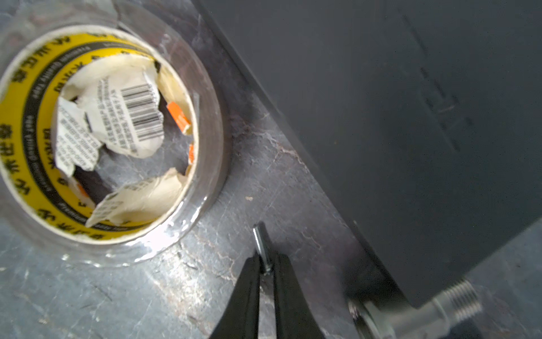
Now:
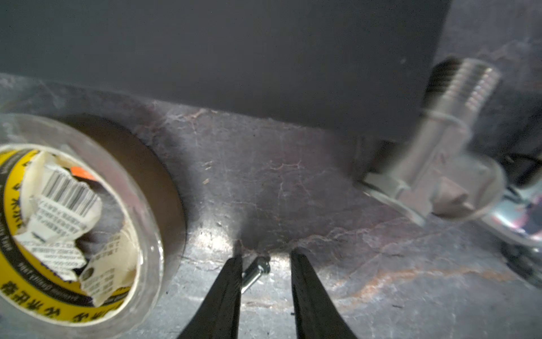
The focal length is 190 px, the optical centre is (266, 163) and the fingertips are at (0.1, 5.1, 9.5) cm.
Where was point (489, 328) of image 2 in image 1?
out of view
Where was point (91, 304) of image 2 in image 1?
[62, 209]
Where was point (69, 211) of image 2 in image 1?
[132, 125]
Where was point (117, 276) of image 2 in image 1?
[117, 209]
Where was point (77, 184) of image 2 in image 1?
[155, 111]
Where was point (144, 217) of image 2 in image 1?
[201, 186]
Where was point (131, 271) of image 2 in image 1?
[127, 212]
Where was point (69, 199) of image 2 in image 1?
[138, 116]
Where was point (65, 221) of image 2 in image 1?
[121, 130]
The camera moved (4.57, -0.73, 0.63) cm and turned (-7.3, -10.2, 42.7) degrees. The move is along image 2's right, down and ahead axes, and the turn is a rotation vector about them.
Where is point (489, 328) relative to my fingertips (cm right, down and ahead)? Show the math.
Same point in image 1: out of view, so can't triangulate
Depth by eye ≈ 10.1 cm
Right of the camera ≈ 11.8 cm
Down from the camera ≈ 8.2 cm
Offset = (right, down, depth) - fingertips = (11.8, 8.2, 10.1) - (0.1, 5.1, 9.5) = (11.7, 3.1, 0.6) cm
Between the fingers? no
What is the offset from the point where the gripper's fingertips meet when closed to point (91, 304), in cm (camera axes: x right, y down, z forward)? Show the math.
Same point in image 1: (62, 209)
Lens distortion: small
Without the rotation = (62, 209) rotated by (7.3, 10.2, -42.7) degrees = (189, 274)
Shift in x = 189 - 91 = 98 px
Pixels from centre = 189 - 266 = -77 px
Depth = (focal length · move right - pixels from centre · move ahead) / shift = (190 · 4.57 - (-77) · 0.63) / 98 = (868.3 - (-48.51)) / 98 = 916.81 / 98 = 9.4 cm
Right of the camera ≈ -8.7 cm
Down from the camera ≈ 6.5 cm
Offset = (right, down, depth) - fingertips = (-8.7, 6.5, 9.4) - (0.1, 5.1, 9.5) = (-8.8, 1.4, -0.1) cm
Between the fingers? no
